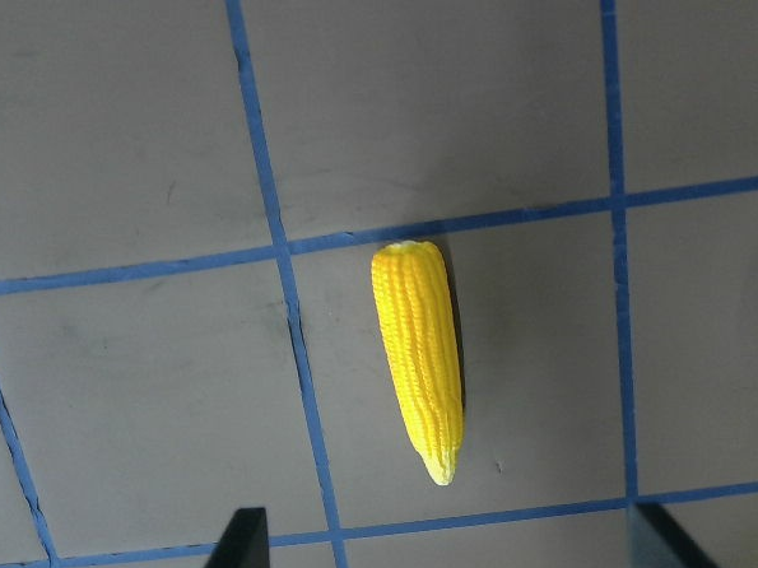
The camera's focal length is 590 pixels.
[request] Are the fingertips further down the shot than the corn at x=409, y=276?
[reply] yes
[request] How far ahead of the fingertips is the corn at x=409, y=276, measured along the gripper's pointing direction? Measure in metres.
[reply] 0.228 m
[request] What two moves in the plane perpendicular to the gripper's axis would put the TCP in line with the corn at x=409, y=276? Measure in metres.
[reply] 0.005 m to the left / 0.054 m up
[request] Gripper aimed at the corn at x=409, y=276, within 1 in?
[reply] no
